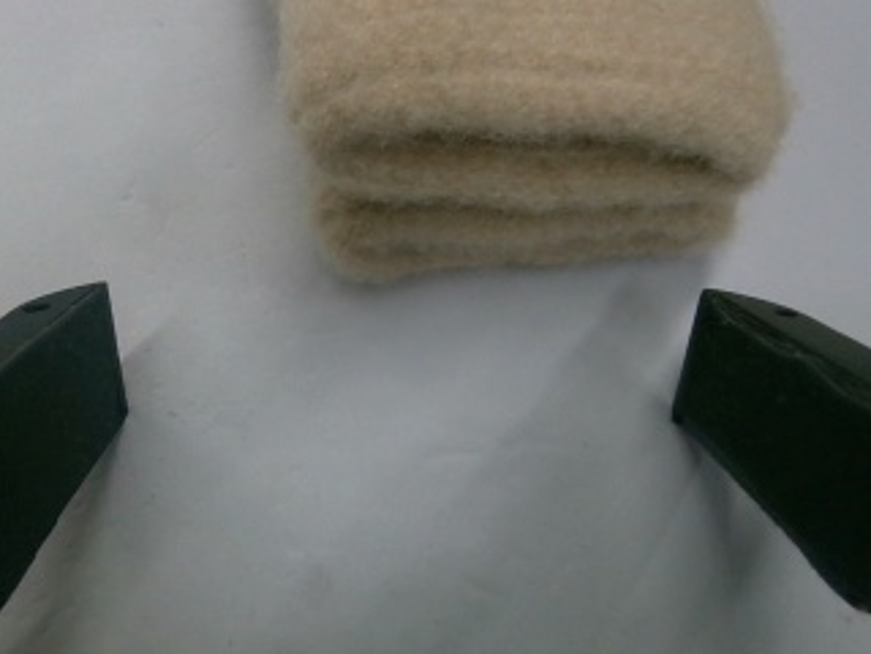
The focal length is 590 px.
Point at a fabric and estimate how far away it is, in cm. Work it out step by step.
Position in the image: (537, 132)
Endpoints: (306, 140), (779, 140)
Apparent size = 779 - 306 = 473 px
Actual size ≈ 6.2 cm
Distance = focal length * actual size / apparent size = 590 * 6.2 / 473 = 7.7 cm
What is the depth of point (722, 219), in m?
0.092
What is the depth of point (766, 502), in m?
0.072
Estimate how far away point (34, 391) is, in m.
0.068
